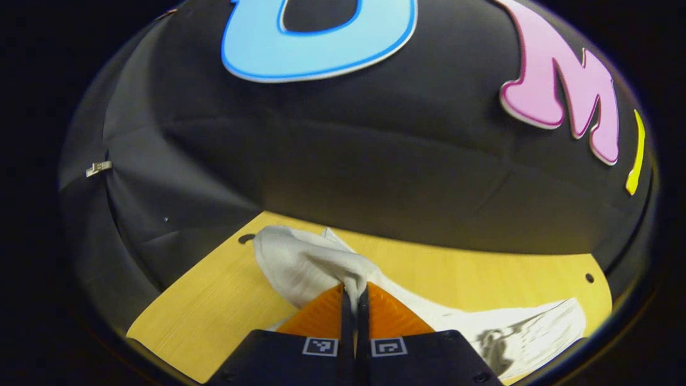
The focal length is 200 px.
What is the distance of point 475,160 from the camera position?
229 mm

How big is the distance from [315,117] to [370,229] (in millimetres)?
265

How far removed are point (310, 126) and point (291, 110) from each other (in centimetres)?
4.1

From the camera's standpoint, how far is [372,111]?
23.6 centimetres

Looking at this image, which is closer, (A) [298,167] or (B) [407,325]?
(B) [407,325]

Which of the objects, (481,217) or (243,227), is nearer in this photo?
(481,217)

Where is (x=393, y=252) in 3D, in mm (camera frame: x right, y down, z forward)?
(100, 137, 377)

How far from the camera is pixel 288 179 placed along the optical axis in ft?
1.209

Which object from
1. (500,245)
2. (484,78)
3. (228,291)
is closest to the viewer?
(484,78)

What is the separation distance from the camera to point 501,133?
19.3cm

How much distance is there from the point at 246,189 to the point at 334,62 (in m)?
0.360

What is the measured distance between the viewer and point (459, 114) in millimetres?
201

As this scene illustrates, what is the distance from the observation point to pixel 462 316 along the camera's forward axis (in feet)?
0.685

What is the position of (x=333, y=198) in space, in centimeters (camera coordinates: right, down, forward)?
(-1.7, 1.1, 36.7)

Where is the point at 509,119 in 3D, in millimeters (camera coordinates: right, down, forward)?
(215, -112, 176)

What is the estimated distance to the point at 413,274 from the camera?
318mm

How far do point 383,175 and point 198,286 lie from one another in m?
0.386

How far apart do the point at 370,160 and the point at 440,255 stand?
0.269 meters

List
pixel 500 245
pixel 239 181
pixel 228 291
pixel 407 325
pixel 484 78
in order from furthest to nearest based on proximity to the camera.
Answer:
pixel 239 181 → pixel 500 245 → pixel 228 291 → pixel 484 78 → pixel 407 325

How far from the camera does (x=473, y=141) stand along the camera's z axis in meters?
0.215

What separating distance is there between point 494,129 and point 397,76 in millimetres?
147

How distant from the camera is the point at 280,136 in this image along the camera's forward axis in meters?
0.305
